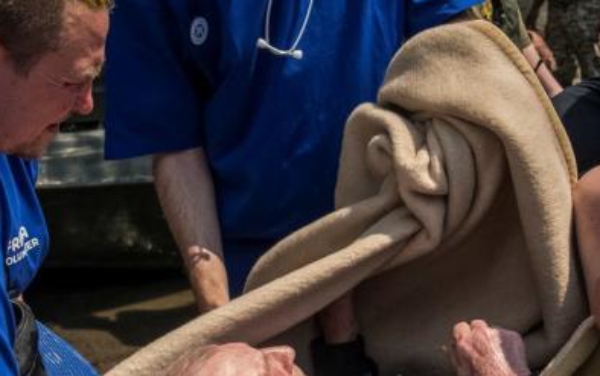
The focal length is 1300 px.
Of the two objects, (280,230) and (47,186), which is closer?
(280,230)

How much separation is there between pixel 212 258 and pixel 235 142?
266 mm

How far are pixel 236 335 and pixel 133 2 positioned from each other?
2.59ft

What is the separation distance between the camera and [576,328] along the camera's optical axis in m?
2.54

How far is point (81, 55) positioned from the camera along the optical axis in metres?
1.79

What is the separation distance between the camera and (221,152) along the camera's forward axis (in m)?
2.94

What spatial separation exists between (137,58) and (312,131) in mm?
419

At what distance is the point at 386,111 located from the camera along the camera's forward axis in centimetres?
264

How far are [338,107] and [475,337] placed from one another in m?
0.64

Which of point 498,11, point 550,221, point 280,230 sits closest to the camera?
point 550,221

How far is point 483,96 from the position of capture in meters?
2.53

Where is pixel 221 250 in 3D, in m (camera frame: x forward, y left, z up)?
(2.99, 0.18, -0.14)

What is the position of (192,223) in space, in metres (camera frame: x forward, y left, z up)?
(2.94, 0.24, -0.08)

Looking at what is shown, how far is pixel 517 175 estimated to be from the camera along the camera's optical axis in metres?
2.52

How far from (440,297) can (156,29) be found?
85 centimetres

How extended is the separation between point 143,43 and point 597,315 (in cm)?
120

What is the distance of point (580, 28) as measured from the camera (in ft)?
32.0

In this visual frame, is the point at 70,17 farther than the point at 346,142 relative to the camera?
No

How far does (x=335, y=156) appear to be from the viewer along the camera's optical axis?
2908 millimetres

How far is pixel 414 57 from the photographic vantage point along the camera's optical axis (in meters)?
2.62

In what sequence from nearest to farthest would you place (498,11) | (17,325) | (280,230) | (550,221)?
(17,325)
(550,221)
(280,230)
(498,11)

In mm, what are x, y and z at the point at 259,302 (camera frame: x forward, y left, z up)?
(2577, 80, -228)
